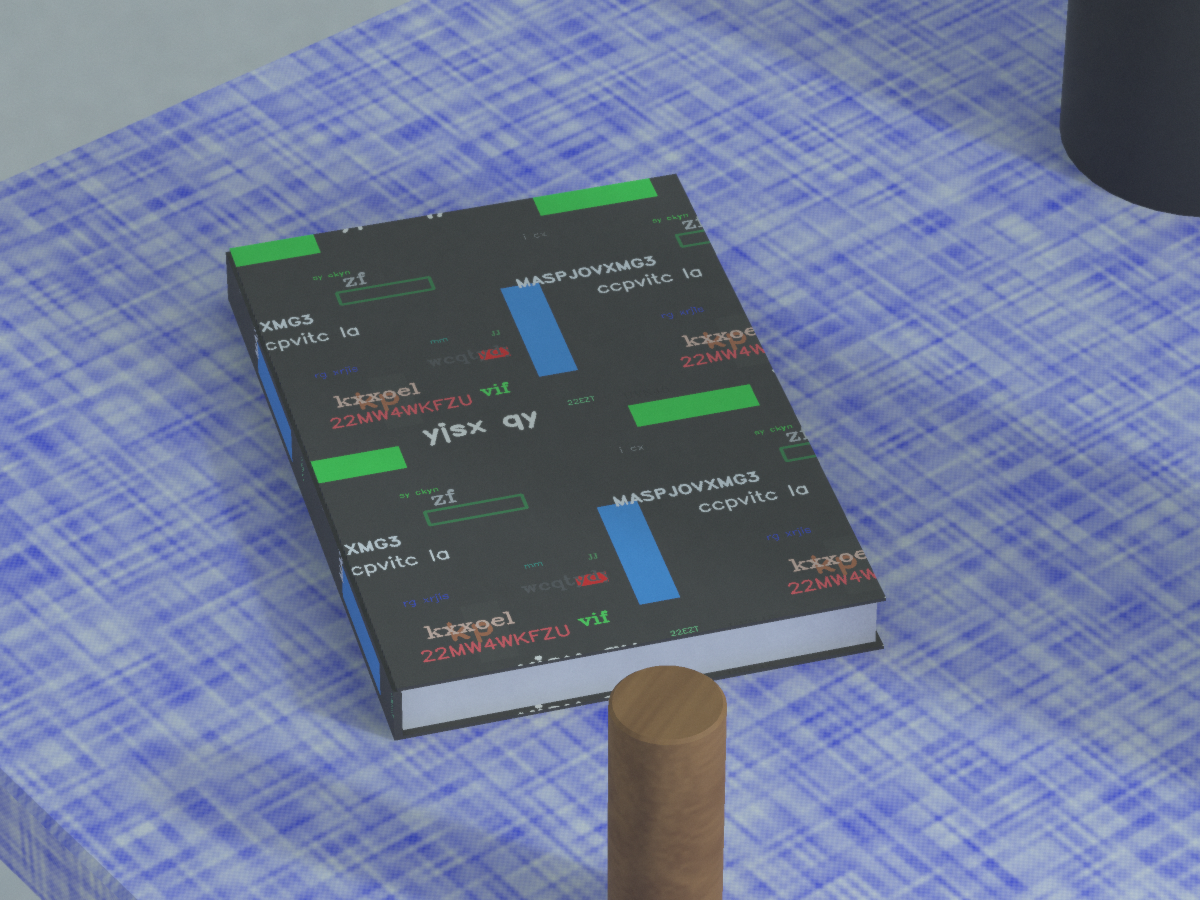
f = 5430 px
The surface at column 295, row 263 appears at a camera distance of 1.36 m.
Judging by eye, the book at column 546, row 454 is 1.30 m from the camera.
The surface at column 503, row 217 sits 1.38 m from the camera.
